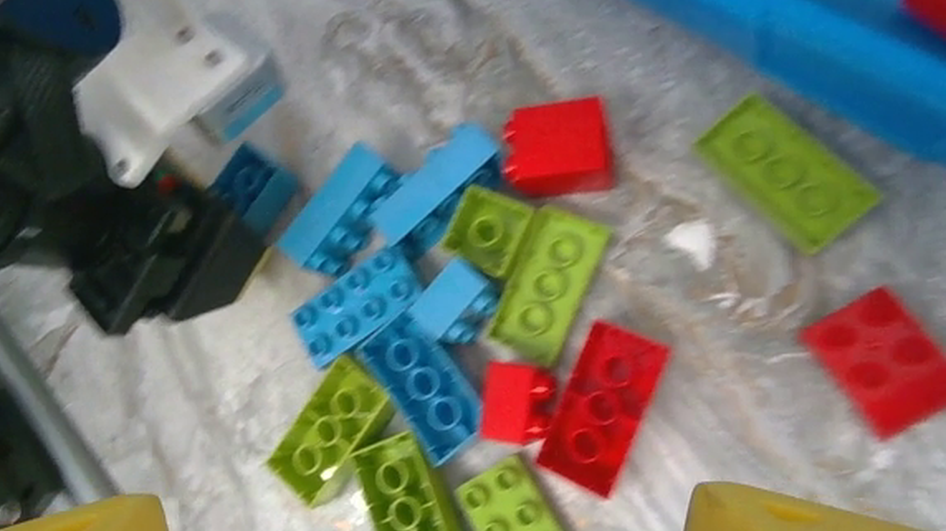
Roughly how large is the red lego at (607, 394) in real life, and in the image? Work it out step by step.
Real span ~ 6.3 cm
Edge pixels: (570, 480), (634, 333)
Span in the image = sqrt((634 - 570)**2 + (480 - 333)**2) = 160 px
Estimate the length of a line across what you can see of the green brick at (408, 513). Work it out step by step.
Real span ~ 3.5 cm
Edge pixels: (374, 524), (450, 500)
Span in the image = sqrt((450 - 374)**2 + (524 - 500)**2) = 80 px
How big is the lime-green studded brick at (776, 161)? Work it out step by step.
Real span ~ 6.4 cm
Edge pixels: (727, 115), (846, 227)
Span in the image = sqrt((846 - 727)**2 + (227 - 115)**2) = 163 px
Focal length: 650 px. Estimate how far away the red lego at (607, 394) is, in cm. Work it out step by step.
Depth = focal length * real span / span in the image = 650 * 6.3 / 160 = 25.6 cm
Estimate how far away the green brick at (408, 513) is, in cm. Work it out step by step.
Depth = focal length * real span / span in the image = 650 * 3.5 / 80 = 28.4 cm
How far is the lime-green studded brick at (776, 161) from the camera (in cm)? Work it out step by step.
Depth = focal length * real span / span in the image = 650 * 6.4 / 163 = 25.5 cm
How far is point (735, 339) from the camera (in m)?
0.26
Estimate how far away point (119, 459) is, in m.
0.36
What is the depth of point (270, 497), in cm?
32.3
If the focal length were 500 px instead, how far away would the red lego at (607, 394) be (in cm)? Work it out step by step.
Depth = focal length * real span / span in the image = 500 * 6.3 / 160 = 19.7 cm
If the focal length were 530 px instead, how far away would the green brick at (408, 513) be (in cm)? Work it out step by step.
Depth = focal length * real span / span in the image = 530 * 3.5 / 80 = 23.2 cm
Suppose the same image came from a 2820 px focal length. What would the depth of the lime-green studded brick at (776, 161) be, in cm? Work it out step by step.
Depth = focal length * real span / span in the image = 2820 * 6.4 / 163 = 110.7 cm
